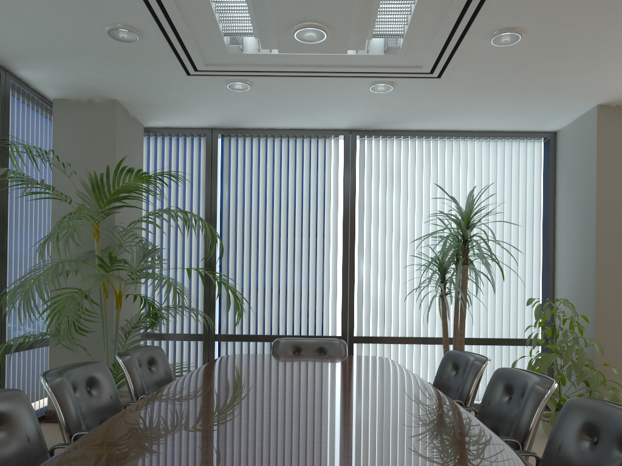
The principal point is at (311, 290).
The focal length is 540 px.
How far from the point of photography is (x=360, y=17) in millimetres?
3277

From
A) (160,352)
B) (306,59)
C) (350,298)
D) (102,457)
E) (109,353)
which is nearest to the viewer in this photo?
(102,457)

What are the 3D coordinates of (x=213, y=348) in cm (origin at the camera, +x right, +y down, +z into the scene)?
(-107, 64, 585)

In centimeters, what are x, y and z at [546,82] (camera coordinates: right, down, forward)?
(198, -174, 449)

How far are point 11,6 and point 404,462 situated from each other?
365 cm

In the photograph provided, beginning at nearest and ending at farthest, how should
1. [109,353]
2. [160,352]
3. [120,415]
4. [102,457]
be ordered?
[102,457] → [120,415] → [160,352] → [109,353]

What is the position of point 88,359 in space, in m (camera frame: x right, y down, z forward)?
(-2.09, 0.65, 5.02)

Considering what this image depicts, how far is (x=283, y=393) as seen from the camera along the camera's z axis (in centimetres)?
266

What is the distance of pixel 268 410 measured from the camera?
2.27 m

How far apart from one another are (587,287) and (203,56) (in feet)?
13.2

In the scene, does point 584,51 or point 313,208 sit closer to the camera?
point 584,51

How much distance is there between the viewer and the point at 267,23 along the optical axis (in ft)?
11.0

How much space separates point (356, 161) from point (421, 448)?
4.54 metres

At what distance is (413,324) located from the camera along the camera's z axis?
5.92 m

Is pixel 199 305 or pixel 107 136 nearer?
pixel 107 136

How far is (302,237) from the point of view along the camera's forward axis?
6.01 metres

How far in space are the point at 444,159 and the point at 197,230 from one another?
9.39ft

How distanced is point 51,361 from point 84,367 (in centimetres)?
253

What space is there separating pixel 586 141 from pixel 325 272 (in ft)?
9.51

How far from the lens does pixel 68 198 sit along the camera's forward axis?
13.0ft

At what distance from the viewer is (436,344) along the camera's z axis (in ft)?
19.6

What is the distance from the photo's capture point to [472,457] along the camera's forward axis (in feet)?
5.43

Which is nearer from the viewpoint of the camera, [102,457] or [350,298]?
[102,457]
